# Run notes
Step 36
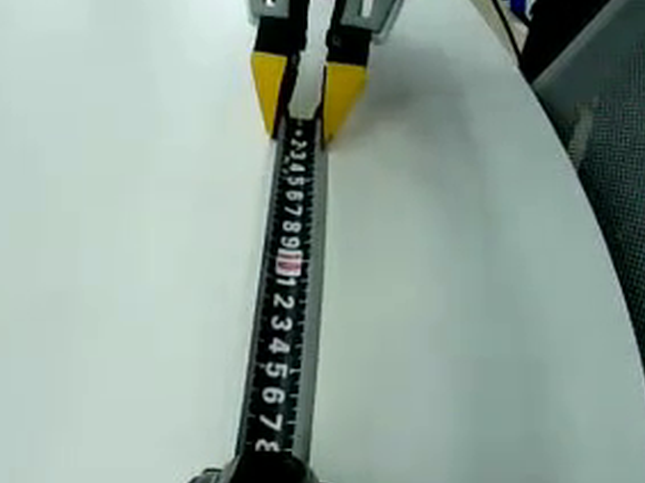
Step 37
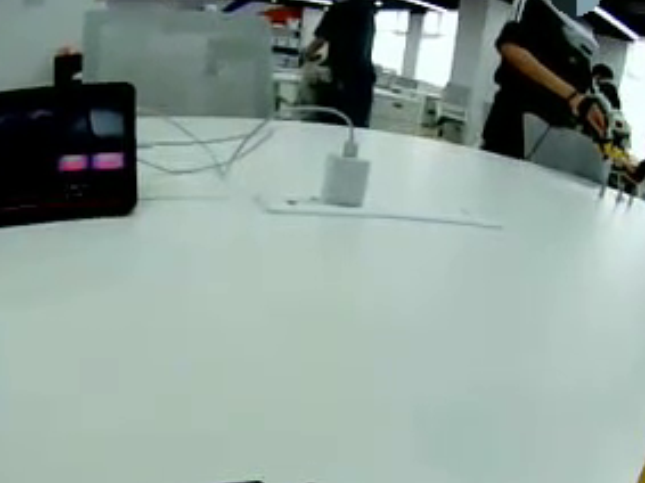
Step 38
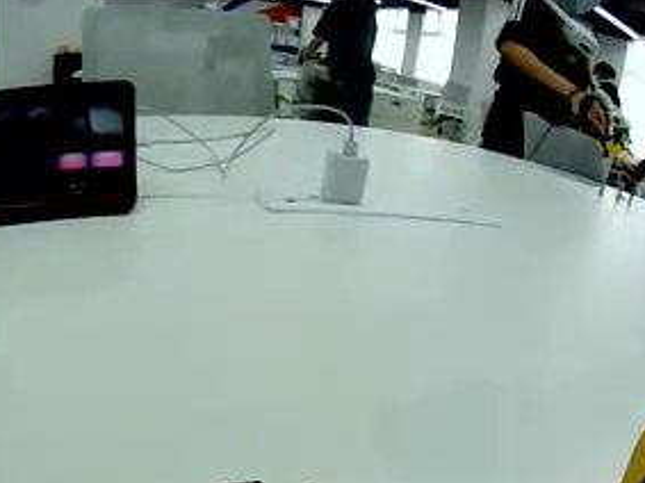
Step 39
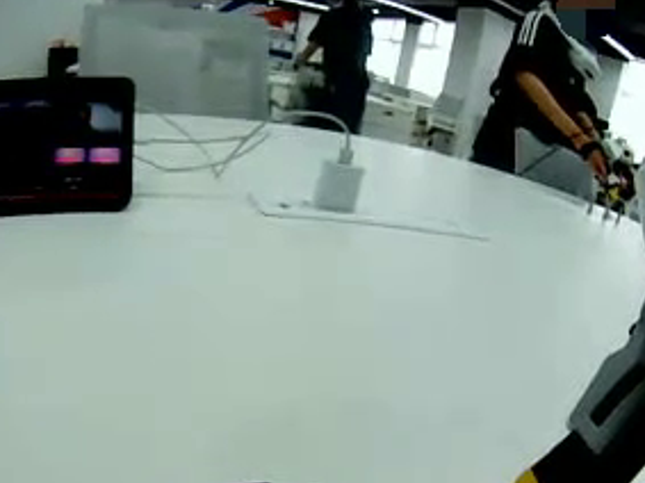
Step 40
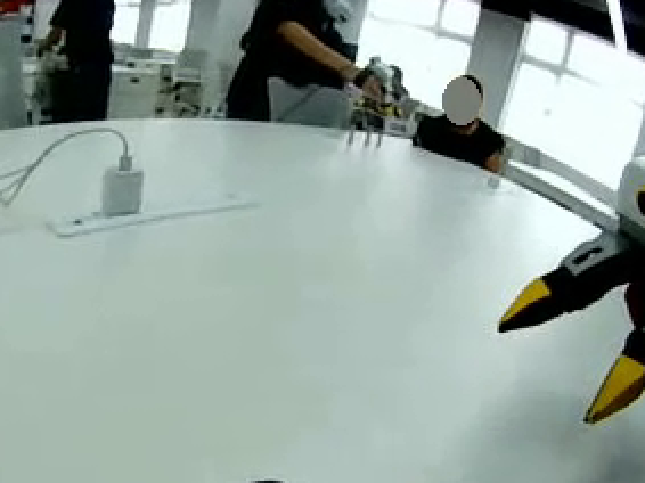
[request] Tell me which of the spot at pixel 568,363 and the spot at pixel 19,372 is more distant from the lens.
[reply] spot at pixel 568,363
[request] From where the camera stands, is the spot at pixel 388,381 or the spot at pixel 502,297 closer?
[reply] spot at pixel 388,381
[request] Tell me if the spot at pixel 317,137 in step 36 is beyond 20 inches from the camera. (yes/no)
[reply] No
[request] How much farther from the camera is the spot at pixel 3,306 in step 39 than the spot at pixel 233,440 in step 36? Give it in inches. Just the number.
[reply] 3.3
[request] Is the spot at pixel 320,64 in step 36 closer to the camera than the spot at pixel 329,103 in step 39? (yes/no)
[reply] Yes
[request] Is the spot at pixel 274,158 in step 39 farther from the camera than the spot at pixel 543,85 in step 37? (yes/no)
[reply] No
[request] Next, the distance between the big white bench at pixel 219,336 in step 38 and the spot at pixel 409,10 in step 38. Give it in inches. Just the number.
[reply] 272.7
